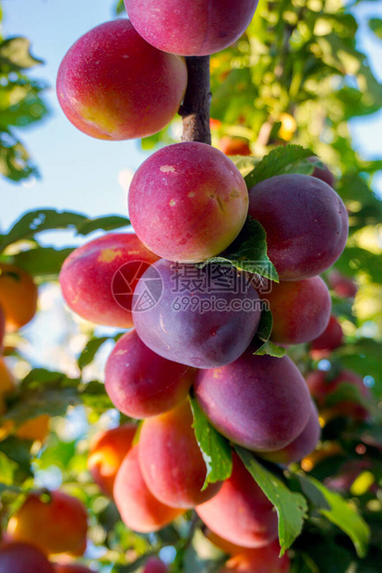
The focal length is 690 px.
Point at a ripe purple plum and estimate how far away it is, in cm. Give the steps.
Pixel: (119, 83)
Endpoints: (58, 72), (184, 94)
Apparent span = sqrt((184 - 58)^2 + (94 - 72)^2) = 128 px
Actual span: about 4.2 cm
Depth = focal length * actual span / apparent span = 690 * 4.2 / 128 = 22.6 cm
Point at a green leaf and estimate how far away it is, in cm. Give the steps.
Pixel: (279, 499)
Endpoints: (238, 445), (299, 534)
Apparent span = sqrt((299 - 238)^2 + (534 - 445)^2) = 108 px
Actual span: about 3.8 cm
Depth = focal length * actual span / apparent span = 690 * 3.8 / 108 = 24.3 cm
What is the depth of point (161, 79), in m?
0.227
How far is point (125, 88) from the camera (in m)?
0.225
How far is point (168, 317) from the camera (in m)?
0.221
